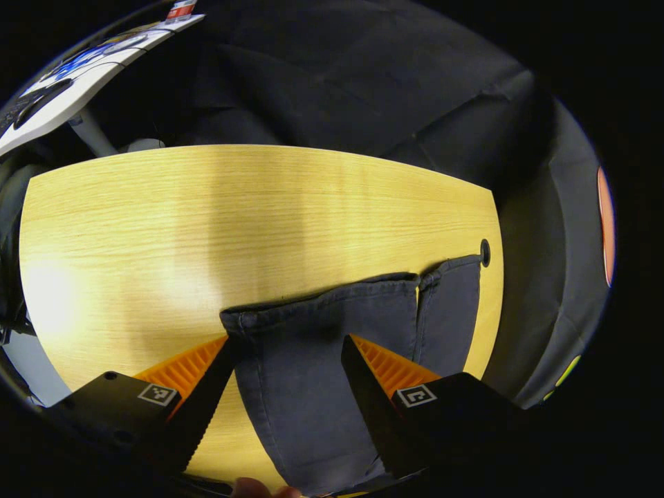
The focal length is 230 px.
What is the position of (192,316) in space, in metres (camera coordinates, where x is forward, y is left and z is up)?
(0.122, 0.093, -0.053)

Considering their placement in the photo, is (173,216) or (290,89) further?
(290,89)

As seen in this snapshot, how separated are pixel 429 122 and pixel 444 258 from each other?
1.675ft

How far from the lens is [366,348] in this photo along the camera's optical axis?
0.13 metres

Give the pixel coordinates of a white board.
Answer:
(82, 76)

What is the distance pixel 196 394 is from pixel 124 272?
0.10 metres

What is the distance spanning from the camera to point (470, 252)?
292 millimetres

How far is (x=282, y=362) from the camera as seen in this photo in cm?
14.4

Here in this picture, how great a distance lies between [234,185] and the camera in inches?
5.65

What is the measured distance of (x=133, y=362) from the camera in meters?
0.09

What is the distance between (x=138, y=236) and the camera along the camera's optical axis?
106mm

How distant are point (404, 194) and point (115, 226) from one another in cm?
26.3

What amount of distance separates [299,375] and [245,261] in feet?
0.37

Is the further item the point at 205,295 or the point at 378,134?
the point at 378,134

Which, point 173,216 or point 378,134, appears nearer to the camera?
point 173,216

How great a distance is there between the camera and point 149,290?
10.8cm

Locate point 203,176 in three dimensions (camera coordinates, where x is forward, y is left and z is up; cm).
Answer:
(13.3, 9.1, 6.1)

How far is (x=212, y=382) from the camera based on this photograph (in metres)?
0.08

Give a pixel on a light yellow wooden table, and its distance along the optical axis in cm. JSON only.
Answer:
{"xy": [144, 228], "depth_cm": 10.9}
